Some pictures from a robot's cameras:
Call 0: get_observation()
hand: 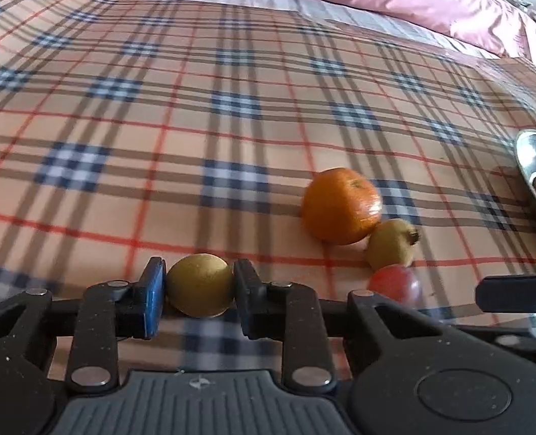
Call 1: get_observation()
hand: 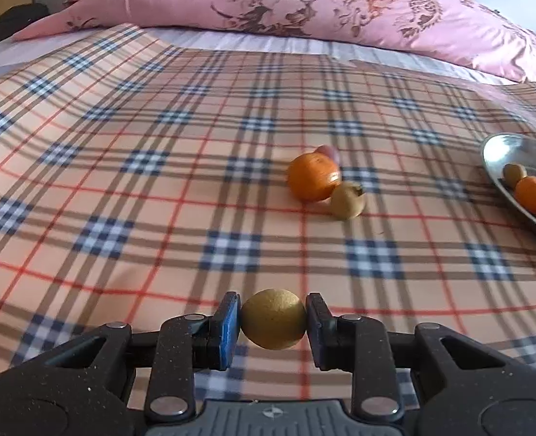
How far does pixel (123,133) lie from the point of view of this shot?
About 36.4cm.
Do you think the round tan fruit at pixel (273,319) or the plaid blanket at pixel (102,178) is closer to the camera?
The round tan fruit.
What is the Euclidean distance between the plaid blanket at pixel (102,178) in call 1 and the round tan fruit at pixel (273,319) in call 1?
About 24.1cm.
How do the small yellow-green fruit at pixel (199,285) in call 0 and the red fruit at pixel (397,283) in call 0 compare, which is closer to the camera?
The small yellow-green fruit.
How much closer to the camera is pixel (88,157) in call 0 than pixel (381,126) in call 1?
19.2cm.
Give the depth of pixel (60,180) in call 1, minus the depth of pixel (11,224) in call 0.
13.4cm.
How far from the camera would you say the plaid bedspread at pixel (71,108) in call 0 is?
About 23.8cm.
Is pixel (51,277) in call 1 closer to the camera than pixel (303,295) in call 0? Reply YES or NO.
NO.
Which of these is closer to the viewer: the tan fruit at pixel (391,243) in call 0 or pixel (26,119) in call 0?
The tan fruit at pixel (391,243) in call 0.
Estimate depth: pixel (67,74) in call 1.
About 41.9cm.
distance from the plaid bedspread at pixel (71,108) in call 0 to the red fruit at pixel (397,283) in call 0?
About 23.9cm.
